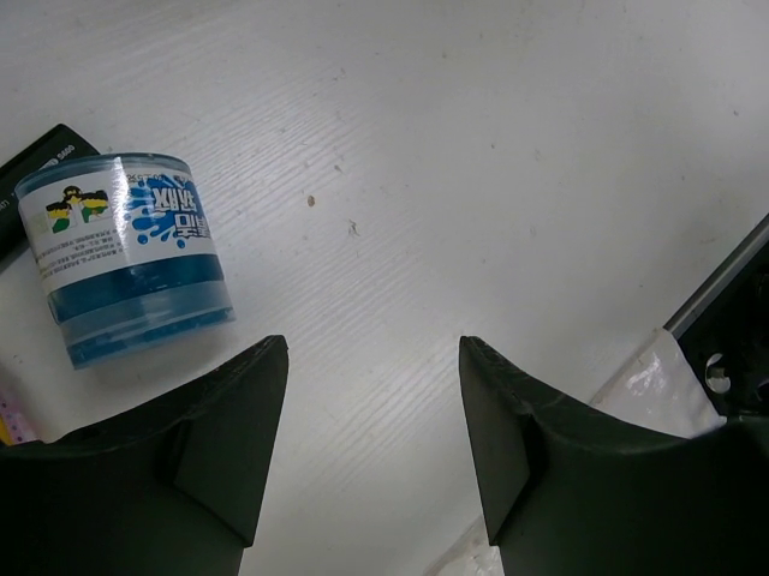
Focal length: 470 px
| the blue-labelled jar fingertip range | 4 in. |
